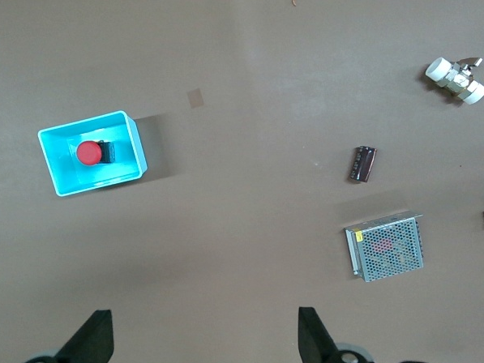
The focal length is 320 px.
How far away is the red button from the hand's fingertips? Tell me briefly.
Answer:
40.2 cm in a straight line.
